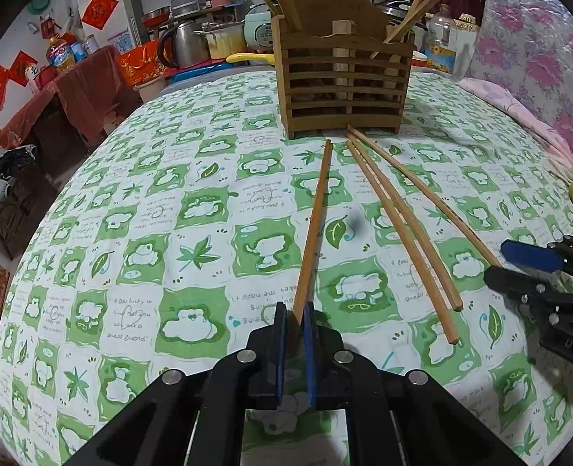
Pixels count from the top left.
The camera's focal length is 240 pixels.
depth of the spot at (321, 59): 7.4 inches
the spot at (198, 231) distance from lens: 6.5 inches
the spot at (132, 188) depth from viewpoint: 8.5 inches
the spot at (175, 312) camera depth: 4.9 inches
